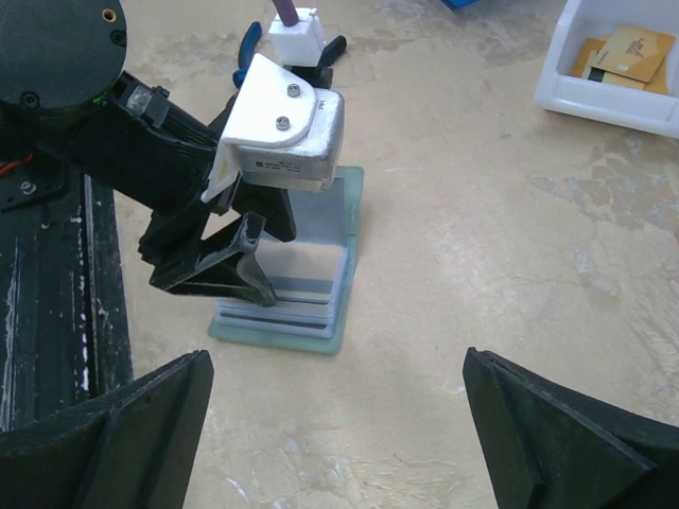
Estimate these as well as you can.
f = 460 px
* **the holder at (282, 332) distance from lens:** 34.7 cm
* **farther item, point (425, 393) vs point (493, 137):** Point (493, 137)
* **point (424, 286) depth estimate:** 36.1 cm
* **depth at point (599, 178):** 38.7 cm
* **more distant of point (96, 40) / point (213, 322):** Point (213, 322)
